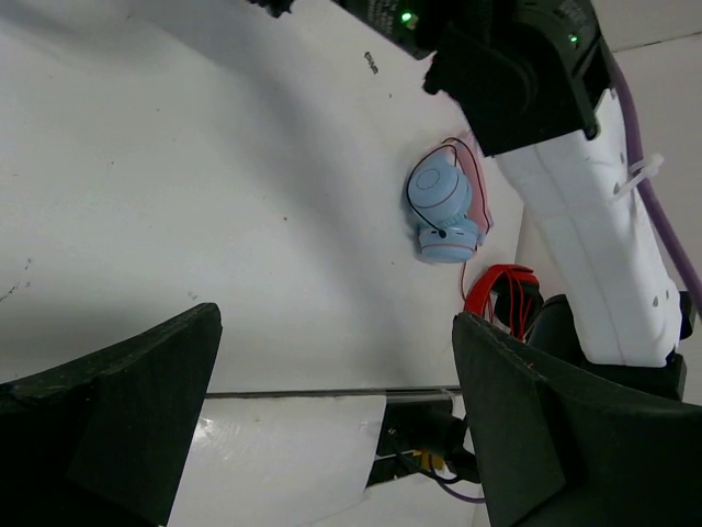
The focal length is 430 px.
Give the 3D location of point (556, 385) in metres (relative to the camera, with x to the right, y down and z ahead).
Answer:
(0.038, 0.022, 0.080)

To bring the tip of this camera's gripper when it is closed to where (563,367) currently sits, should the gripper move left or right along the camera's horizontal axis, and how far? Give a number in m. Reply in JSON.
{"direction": "right", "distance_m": 0.052}

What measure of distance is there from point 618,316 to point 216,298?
12.21 inches

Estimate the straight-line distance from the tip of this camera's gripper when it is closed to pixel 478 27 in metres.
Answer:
0.149

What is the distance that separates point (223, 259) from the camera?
383 millimetres

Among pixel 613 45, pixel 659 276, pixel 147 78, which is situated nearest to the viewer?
pixel 659 276

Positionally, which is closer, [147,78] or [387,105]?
[147,78]

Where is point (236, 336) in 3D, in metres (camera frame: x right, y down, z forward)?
(-0.107, 0.064, 0.402)

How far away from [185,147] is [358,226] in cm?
22.6

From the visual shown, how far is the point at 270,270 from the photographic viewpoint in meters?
0.424

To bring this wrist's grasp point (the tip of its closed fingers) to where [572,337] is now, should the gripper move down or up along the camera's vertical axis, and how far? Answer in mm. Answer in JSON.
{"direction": "down", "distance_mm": 39}

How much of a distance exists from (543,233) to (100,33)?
32.3cm

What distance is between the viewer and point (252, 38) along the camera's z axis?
0.381 m

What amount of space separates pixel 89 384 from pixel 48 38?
29.2 centimetres

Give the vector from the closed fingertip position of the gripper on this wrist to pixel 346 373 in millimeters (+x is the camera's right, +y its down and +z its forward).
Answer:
(0, 114, 380)

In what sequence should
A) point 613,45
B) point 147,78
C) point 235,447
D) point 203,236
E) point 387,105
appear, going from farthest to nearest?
point 613,45 → point 387,105 → point 235,447 → point 203,236 → point 147,78

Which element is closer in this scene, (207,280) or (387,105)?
(207,280)

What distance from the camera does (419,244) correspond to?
0.622 metres

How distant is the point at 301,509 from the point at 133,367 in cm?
47.2

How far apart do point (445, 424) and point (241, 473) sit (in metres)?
0.311

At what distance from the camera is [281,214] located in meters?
0.428

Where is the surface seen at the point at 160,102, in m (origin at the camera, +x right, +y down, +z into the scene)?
(-0.146, -0.126, 0.327)

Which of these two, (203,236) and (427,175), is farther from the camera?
(427,175)

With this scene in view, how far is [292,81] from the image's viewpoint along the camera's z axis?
0.420 metres

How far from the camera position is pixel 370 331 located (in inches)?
21.92

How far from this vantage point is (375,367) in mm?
573

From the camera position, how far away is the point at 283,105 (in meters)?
0.415
